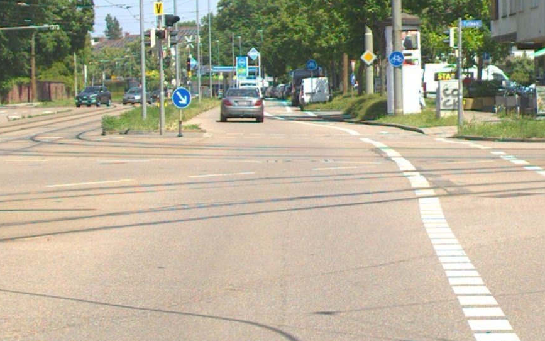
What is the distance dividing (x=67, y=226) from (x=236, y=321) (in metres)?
9.24

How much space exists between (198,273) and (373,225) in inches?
223

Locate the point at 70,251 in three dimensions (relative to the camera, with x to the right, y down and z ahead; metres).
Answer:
(-1.82, 0.72, 19.41)

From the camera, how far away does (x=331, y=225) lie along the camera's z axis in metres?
22.7

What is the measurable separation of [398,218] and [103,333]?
1051cm

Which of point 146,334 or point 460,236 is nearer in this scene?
point 146,334

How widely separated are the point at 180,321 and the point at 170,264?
158 inches

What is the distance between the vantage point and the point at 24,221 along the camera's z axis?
950 inches

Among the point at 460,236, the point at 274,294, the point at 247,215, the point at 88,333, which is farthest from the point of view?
the point at 247,215

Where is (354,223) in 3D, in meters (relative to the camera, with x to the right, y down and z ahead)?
(0.89, 0.57, 23.26)

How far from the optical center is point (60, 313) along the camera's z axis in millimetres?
14417

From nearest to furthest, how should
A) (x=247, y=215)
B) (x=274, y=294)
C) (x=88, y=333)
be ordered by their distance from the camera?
1. (x=88, y=333)
2. (x=274, y=294)
3. (x=247, y=215)

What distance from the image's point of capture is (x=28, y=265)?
59.0 ft

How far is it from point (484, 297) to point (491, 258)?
344cm

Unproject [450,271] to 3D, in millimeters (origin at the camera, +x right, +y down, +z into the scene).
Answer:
(1422, 800, 17197)

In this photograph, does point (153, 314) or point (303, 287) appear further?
point (303, 287)

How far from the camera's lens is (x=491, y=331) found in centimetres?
1315

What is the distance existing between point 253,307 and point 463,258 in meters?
4.25

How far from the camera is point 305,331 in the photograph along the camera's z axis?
1324 centimetres

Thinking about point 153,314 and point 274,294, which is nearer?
point 153,314

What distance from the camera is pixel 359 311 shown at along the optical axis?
14.3 metres

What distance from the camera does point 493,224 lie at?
74.4ft

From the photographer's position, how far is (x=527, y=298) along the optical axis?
1501 cm
